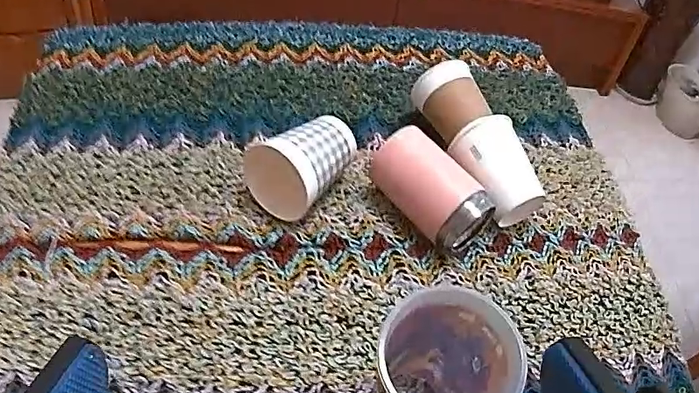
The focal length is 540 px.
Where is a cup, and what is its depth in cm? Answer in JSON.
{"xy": [290, 169], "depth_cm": 42.6}
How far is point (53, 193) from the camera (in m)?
0.463
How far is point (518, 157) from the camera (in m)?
0.465
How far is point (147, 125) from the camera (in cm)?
53.0
